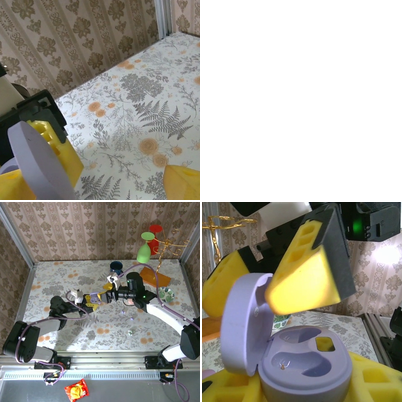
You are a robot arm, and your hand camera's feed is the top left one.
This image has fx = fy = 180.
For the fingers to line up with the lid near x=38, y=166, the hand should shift 2.7 cm left.
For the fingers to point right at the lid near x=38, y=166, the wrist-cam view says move up.
